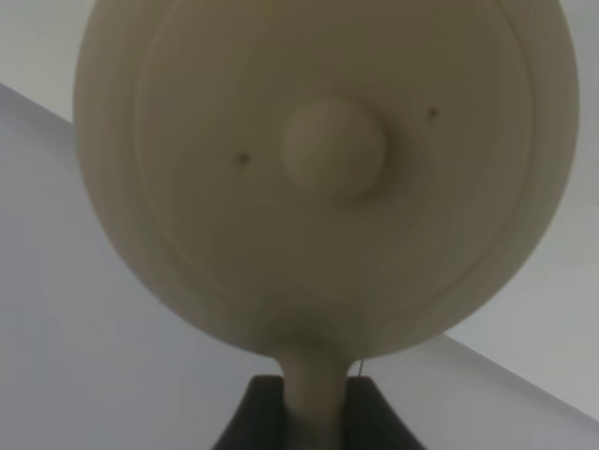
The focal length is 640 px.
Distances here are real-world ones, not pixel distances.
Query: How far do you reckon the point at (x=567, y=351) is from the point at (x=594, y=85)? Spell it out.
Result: nine inches
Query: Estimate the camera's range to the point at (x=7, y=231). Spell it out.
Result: thirteen inches
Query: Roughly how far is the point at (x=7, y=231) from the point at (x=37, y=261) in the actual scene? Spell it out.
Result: one inch
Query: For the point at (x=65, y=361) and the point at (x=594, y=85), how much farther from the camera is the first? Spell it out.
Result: six inches
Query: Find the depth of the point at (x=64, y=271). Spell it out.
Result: fourteen inches
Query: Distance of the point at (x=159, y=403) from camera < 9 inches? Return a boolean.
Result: false
